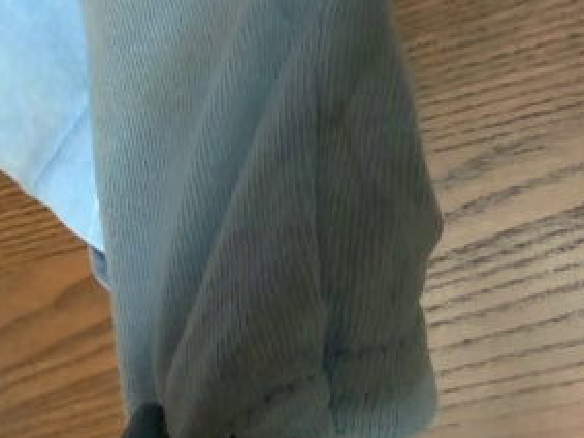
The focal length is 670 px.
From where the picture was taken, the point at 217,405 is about 10 cm away.
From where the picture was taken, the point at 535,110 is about 18 cm away.
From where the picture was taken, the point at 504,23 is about 17 cm away.
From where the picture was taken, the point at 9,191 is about 22 cm away.
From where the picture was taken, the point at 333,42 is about 17 cm away.
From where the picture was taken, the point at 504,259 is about 20 cm away.
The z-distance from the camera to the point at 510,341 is 21 cm.
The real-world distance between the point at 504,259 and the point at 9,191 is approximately 16 cm.
